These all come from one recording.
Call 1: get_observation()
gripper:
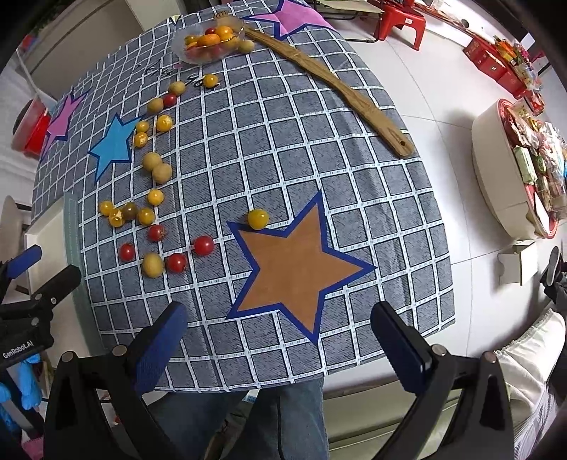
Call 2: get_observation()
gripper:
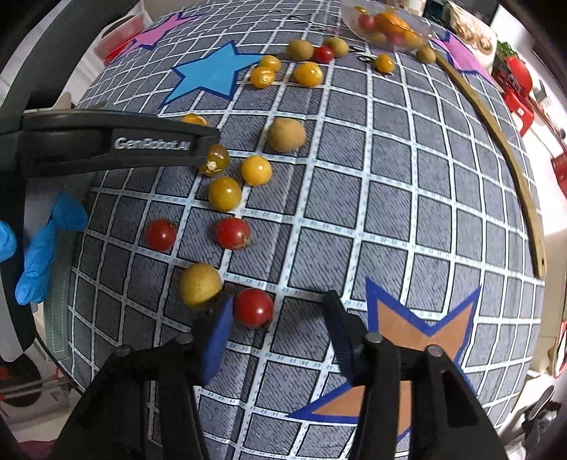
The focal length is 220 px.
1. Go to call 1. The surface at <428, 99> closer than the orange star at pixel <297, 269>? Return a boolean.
false
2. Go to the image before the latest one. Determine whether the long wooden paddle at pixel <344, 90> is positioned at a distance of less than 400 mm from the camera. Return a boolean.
true
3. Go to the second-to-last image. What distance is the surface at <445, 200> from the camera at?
Somewhere near 842 mm.
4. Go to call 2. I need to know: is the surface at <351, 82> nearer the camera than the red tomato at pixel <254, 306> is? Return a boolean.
false
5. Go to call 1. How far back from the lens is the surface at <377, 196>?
Depth: 253 mm.
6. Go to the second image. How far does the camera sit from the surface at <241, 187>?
143 mm from the camera.
